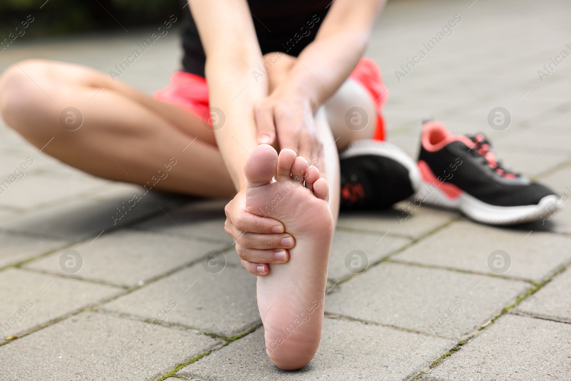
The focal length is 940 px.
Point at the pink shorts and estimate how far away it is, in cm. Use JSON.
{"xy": [197, 92], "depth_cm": 150.7}
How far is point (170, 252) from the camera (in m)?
1.366
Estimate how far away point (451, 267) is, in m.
1.268
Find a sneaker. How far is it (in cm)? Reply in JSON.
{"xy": [475, 180], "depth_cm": 144.5}
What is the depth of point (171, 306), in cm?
118.6
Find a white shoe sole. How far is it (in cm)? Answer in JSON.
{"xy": [485, 208], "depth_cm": 142.4}
